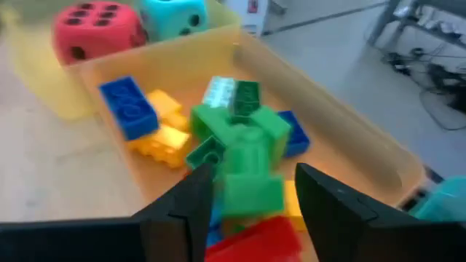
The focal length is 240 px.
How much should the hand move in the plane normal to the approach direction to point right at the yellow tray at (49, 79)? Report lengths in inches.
left 7.1 in, up 1.0 in
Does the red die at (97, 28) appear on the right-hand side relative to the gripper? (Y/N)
N
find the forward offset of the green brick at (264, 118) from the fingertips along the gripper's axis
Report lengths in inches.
approx. 3.6 in
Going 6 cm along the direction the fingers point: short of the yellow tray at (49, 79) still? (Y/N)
Y
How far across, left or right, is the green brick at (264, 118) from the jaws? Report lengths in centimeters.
right 1.4 cm
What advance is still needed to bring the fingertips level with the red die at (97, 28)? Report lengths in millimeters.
approx. 162 mm
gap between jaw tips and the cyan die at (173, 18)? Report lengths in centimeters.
approx. 25.9 cm
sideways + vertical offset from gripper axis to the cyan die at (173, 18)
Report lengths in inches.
left 3.4 in, up 3.4 in
